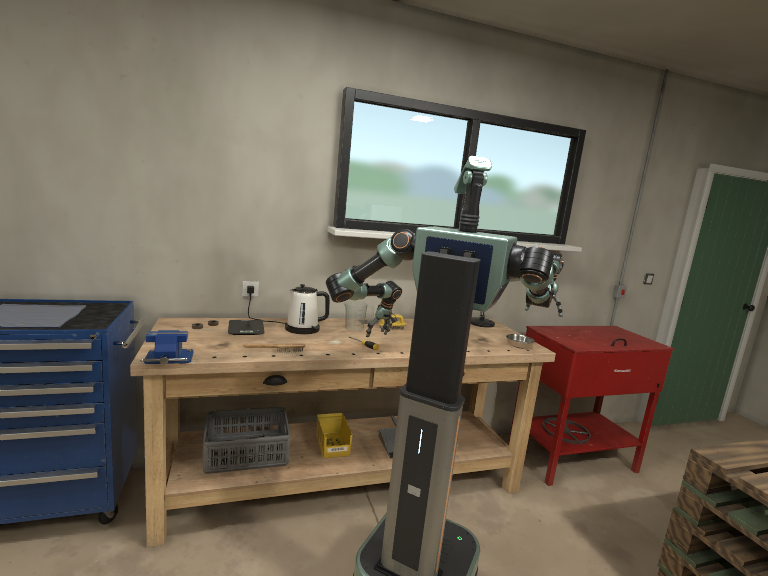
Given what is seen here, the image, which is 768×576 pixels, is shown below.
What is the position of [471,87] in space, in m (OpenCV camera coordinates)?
(0.503, -1.153, 2.480)

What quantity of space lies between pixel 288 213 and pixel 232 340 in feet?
2.445

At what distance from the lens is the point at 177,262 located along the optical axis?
87.28 inches

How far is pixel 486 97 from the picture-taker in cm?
252.2

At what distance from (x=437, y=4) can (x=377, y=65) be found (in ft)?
1.405

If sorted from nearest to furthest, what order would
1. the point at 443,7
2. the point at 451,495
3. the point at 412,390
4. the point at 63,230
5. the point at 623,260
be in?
1. the point at 412,390
2. the point at 63,230
3. the point at 443,7
4. the point at 451,495
5. the point at 623,260

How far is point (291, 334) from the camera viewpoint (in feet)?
7.142

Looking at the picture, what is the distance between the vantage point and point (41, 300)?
203.9 centimetres

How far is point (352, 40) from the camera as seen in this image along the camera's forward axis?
2229 millimetres

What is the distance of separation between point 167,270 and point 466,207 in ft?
5.207

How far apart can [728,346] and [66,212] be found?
15.274 ft

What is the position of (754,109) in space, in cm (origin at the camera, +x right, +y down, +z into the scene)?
(272.9, -131.5, 317.7)

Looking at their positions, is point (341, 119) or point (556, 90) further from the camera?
point (556, 90)

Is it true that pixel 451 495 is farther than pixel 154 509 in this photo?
Yes

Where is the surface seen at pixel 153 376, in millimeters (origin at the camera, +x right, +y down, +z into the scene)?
(-929, 357, 1738)

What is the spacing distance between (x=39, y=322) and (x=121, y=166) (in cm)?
78.7

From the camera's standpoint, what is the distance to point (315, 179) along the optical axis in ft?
7.652

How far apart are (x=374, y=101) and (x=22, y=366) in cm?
194.6

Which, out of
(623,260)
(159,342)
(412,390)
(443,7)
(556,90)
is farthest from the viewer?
(623,260)

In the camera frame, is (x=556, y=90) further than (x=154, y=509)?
Yes

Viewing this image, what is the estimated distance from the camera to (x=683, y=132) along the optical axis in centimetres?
302.5

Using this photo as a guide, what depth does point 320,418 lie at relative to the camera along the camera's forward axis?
2.437 metres

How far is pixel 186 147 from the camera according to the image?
6.923ft
